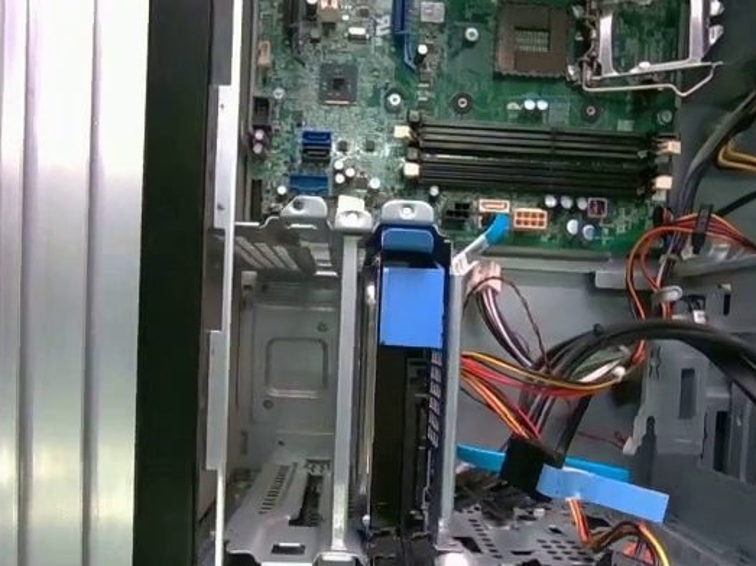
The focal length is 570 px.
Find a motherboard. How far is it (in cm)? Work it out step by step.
Position in the image: (451, 104)
Edge pixels: (252, 103), (672, 128)
Size in the image = sqrt((672 - 252)^2 + (128 - 103)^2) = 421 px
True size ≈ 24.1 cm
Depth = focal length * true size / size in the image = 570 * 24.1 / 421 = 32.6 cm
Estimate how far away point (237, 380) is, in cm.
33.9
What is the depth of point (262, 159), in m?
0.320
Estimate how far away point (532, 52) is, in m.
0.324
